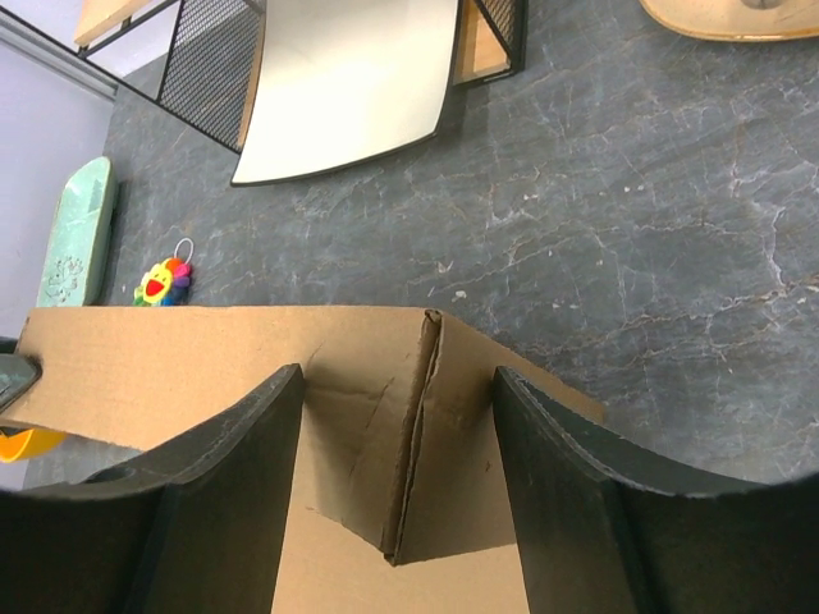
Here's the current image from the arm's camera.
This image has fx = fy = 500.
In this image, is the cardboard near <399, 472> less than 0.07 meters from the tips of the fingers?
A: No B: Yes
B
L/R offset to the flower toy from the tips?
A: 0.24 meters right B: 0.24 meters left
B
How far forward of the tool tip is the flower toy, along the tool axis?
A: 0.13 meters B: 0.27 meters
B
